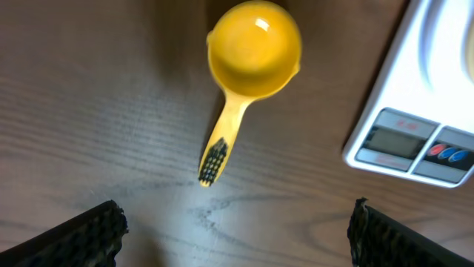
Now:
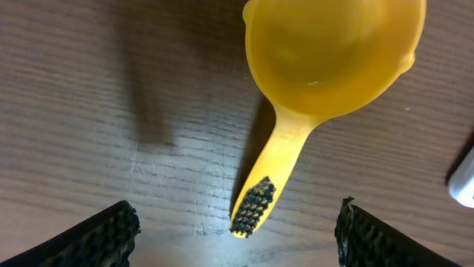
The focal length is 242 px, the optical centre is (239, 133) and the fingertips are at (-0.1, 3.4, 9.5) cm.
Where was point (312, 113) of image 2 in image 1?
[247, 94]
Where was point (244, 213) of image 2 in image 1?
[207, 165]
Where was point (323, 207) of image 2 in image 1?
[262, 166]
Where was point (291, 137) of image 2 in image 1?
[235, 110]
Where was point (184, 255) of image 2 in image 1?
[167, 201]
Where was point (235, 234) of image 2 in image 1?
[202, 183]
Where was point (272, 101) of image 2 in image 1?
[223, 87]
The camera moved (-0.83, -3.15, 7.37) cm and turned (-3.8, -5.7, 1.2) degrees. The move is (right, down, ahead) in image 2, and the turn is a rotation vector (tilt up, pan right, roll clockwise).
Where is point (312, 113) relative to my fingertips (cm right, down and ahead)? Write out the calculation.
In image 1: (247, 94)
Lens distortion: small
With the camera's turn undone = (247, 94) rotated by (3.8, 5.7, -1.2) degrees = (271, 77)
Disparity in x = 271 - 312 = -41 px
Pixels from centre = 271 - 239 = 32 px
Depth = (focal length * move right - pixels from centre * move ahead) / disparity = (242 * (-0.83) - 32 * 7.37) / (-41) = (-200.86 - 235.84) / (-41) = -436.7 / (-41) = 10.7 cm
Right of the camera = (x - centre x) * depth / focal length = (312 - 239) * 10.7 / 242 = 3.2 cm
Down from the camera = (y - centre y) * depth / focal length = (113 - 133) * 10.7 / 242 = -0.9 cm
From the fingertips = (right, down, depth) - fingertips = (3.2, -0.9, 10.7) - (-0.1, 3.4, 9.5) = (3.3, -4.3, 1.2) cm
If I closed now, would that point be between the fingertips? no
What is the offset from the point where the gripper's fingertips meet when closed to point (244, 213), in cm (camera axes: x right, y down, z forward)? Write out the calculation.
In image 1: (207, 165)
Lens distortion: small
With the camera's turn undone = (207, 165) rotated by (3.8, 5.7, -1.2) degrees = (232, 149)
Disparity in y = 149 - 213 = -64 px
Pixels from centre = 149 - 133 = 16 px
Depth = (focal length * move down - pixels from centre * move ahead) / disparity = (242 * (-3.15) - 16 * 7.37) / (-64) = (-762.3 - 117.92) / (-64) = -880.22 / (-64) = 13.8 cm
Right of the camera = (x - centre x) * depth / focal length = (244 - 239) * 13.8 / 242 = 0.3 cm
Down from the camera = (y - centre y) * depth / focal length = (213 - 133) * 13.8 / 242 = 4.6 cm
From the fingertips = (right, down, depth) - fingertips = (0.3, 4.6, 13.8) - (-0.1, 3.4, 9.5) = (0.4, 1.2, 4.3) cm
If I closed now, would that point be between the fingertips? no
